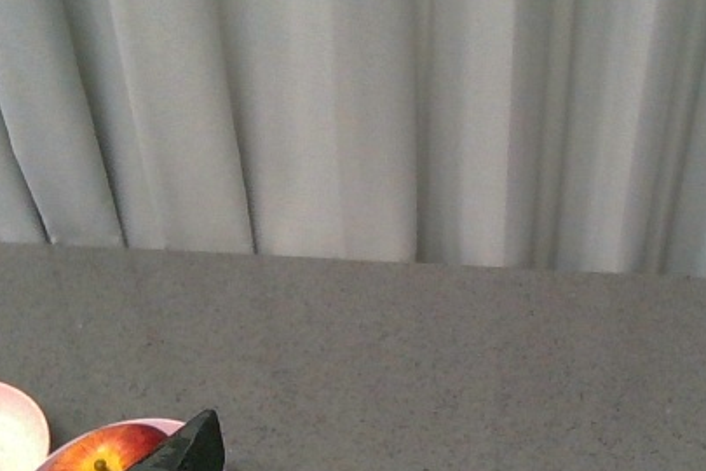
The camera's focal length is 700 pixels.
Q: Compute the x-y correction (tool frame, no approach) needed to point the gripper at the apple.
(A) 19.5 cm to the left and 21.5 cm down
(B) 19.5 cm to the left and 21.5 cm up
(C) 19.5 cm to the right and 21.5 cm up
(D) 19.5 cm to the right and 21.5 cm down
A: A
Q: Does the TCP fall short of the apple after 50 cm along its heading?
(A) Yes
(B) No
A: B
